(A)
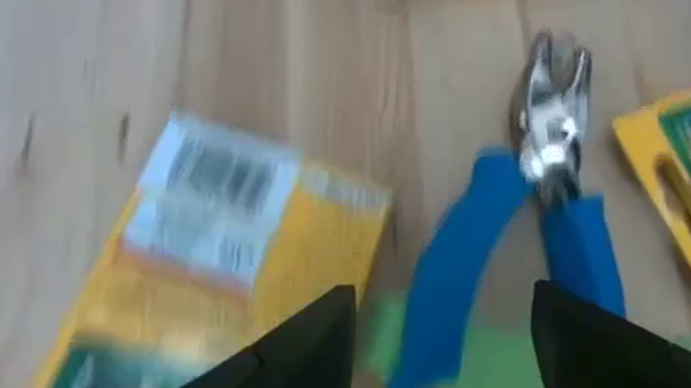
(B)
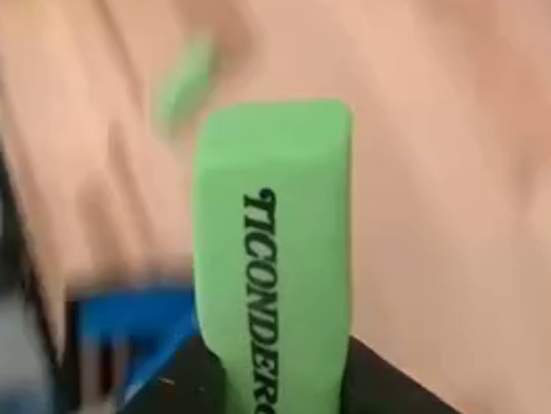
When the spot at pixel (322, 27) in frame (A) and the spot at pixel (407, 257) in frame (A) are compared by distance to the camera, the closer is the spot at pixel (407, 257) in frame (A).
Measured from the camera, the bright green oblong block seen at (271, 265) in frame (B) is 0.088 meters away.
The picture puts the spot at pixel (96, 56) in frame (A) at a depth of 0.173 meters.
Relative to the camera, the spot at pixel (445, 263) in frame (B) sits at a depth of 0.346 meters.
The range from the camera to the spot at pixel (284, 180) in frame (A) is 0.150 meters.
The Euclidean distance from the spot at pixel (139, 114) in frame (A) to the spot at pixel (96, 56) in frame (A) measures 0.026 meters.
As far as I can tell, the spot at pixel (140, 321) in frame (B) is 0.379 meters from the camera.
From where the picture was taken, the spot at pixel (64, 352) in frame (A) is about 0.132 meters away.
